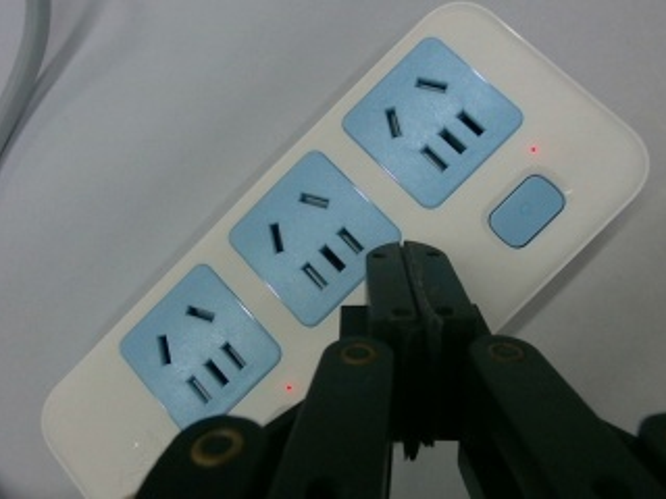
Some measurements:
So how much further back is point (63,127) than point (606,156), then, in inches? No need to be exact. -> 3 inches
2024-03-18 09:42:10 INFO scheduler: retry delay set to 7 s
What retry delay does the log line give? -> 7 s
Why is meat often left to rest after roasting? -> Resting helps the meat hold on to its juices when it is cut.
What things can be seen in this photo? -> A power strip, a cable and a gripper
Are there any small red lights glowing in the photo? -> Yes, small red lights are glowing.
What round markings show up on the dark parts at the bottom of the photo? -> They have dull gold or brass-coloured rings on them.
